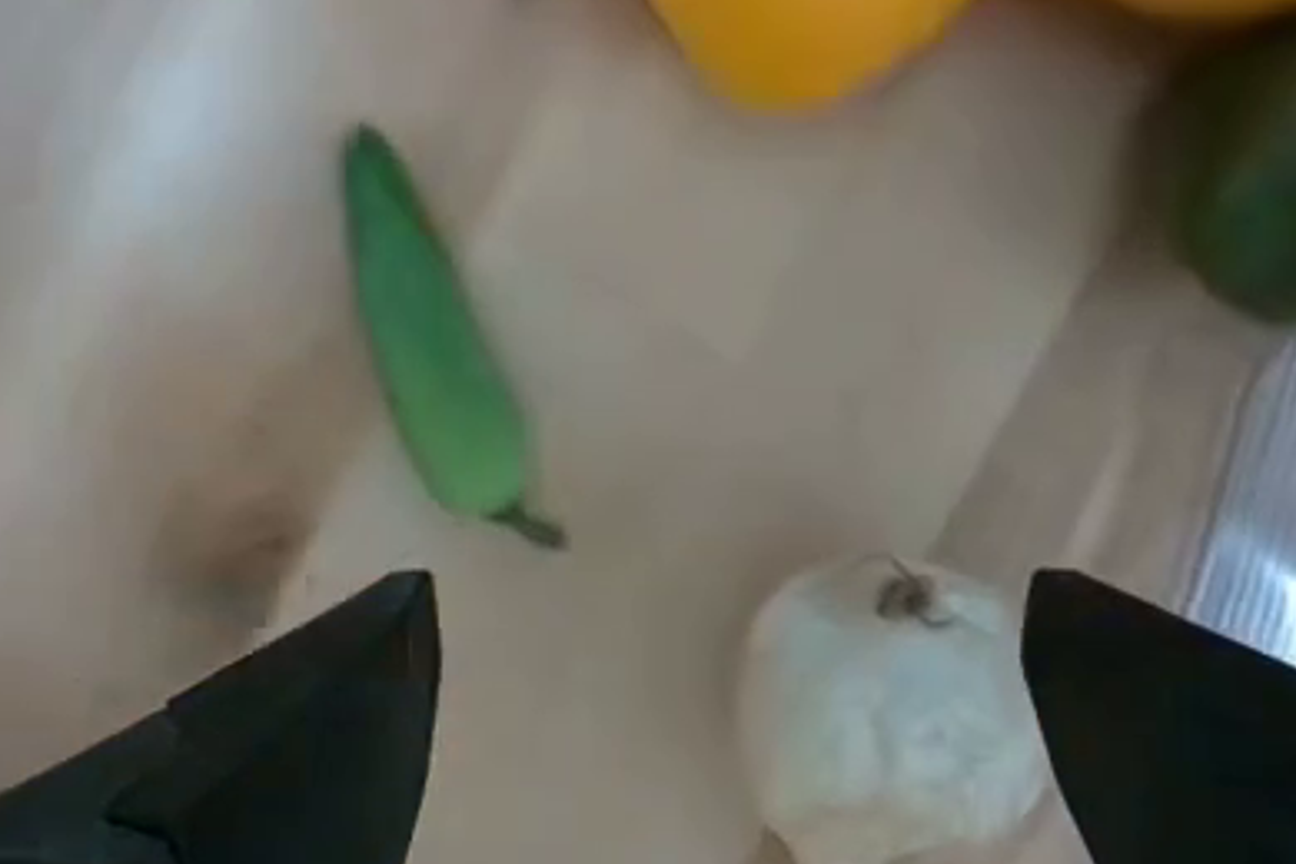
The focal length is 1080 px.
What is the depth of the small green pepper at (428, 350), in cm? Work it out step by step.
Physical span ≈ 1.5 cm
Endpoints: (377, 374), (480, 327)
Apparent span = √((480 - 377)² + (374 - 327)²) = 113 px
Depth = focal length · physical span / apparent span = 1080 · 1.5 / 113 = 14.3 cm
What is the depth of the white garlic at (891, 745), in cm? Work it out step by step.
Physical span ≈ 4.1 cm
Endpoints: (857, 560), (911, 854)
Apparent span = √((911 - 857)² + (854 - 560)²) = 299 px
Depth = focal length · physical span / apparent span = 1080 · 4.1 / 299 = 14.8 cm
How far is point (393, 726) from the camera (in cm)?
9.1
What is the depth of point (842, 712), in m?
0.14
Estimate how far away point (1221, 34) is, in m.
0.16
